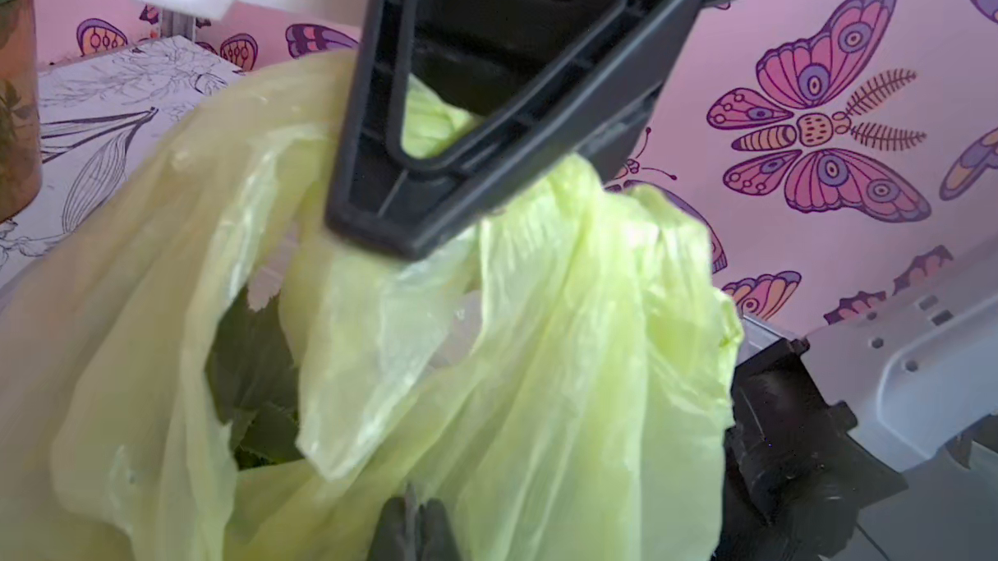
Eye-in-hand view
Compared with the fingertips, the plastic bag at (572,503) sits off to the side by 1.0 in right.
